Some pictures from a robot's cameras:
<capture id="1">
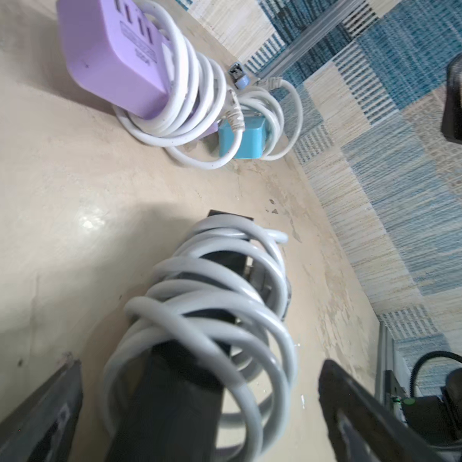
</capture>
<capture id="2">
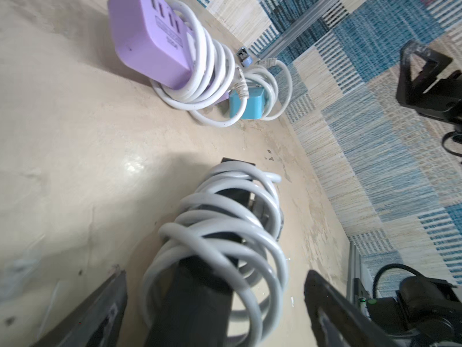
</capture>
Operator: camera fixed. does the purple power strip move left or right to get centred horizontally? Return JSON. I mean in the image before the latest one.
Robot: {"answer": "right"}
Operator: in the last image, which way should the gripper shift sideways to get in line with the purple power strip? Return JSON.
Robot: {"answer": "left"}
